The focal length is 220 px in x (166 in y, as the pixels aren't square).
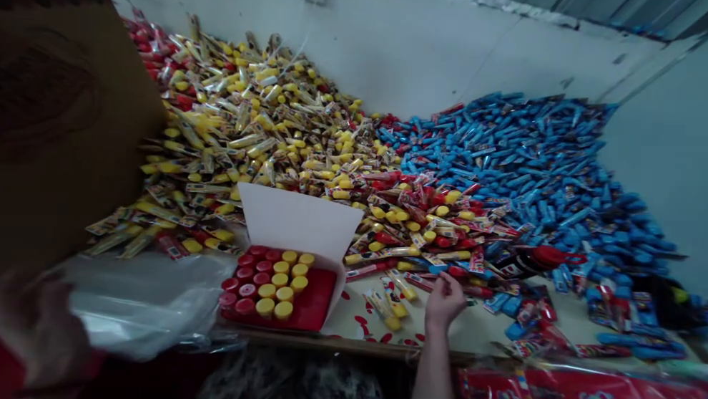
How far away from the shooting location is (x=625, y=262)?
0.64m

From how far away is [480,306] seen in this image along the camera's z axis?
0.48 metres

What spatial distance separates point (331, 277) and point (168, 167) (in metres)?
0.51

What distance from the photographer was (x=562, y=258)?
0.45 m

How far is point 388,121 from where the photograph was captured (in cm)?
115.2

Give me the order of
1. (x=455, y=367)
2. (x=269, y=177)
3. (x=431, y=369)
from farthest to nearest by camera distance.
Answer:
(x=269, y=177), (x=455, y=367), (x=431, y=369)

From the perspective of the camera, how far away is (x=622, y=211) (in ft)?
2.47

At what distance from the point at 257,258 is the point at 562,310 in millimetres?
783

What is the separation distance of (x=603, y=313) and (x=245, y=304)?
2.837 feet

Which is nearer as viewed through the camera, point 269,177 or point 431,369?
point 431,369

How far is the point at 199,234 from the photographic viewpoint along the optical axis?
0.50 meters

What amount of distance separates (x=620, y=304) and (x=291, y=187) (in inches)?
37.66

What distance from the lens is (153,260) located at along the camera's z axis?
17.26 inches

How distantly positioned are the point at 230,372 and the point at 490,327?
52.5 cm

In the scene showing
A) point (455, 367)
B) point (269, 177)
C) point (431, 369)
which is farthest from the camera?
point (269, 177)

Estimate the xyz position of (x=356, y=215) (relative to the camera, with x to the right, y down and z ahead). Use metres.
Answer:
(0.003, 0.029, 0.297)

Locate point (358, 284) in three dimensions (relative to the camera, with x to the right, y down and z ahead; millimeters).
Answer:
(10, 254, 479)

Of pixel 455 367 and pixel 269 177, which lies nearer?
pixel 455 367

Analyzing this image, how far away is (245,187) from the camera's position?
0.30 m

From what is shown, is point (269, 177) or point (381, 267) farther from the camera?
point (269, 177)

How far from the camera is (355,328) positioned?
404mm

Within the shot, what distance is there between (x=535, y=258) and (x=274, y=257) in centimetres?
54.5

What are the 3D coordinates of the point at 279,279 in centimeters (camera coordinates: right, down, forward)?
(-12.9, 18.4, 36.7)
